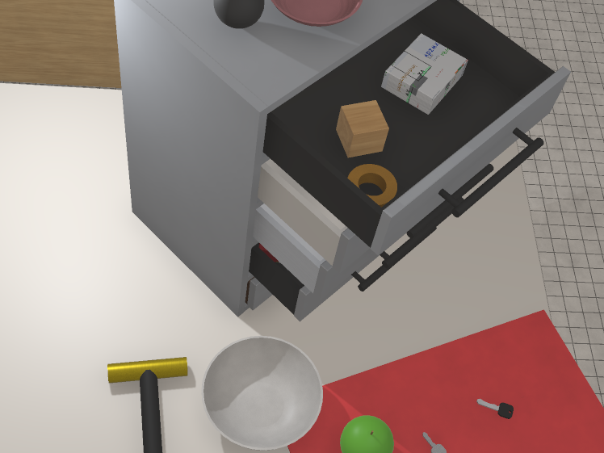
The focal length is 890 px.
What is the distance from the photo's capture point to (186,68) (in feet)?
3.32

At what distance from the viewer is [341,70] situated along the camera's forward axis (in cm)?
111.5

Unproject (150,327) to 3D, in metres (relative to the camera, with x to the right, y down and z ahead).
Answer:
(-0.222, 0.148, 1.313)

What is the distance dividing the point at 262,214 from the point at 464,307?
421mm

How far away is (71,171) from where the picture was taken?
4.755ft

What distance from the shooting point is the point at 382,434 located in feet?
3.91

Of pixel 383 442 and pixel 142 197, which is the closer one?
pixel 383 442

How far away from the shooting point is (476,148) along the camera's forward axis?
0.97 m

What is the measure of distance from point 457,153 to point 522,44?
195.0cm

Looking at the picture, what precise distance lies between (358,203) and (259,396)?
0.43m

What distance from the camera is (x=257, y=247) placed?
3.976 ft

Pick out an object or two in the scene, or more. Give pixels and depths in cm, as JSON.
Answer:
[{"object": "box", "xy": [424, 73], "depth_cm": 108.6}, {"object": "key", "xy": [500, 408], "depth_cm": 129.6}, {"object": "bowl", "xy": [262, 392], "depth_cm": 126.9}, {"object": "ball", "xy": [238, 2], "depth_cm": 96.8}]

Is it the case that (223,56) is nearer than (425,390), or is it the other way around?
(223,56)

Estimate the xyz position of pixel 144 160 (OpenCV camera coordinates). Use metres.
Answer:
(-0.223, -0.093, 1.261)

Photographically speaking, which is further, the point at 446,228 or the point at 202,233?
the point at 446,228

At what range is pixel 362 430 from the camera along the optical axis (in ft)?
3.90

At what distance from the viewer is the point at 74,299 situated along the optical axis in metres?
1.32

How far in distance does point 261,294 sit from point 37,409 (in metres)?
0.35
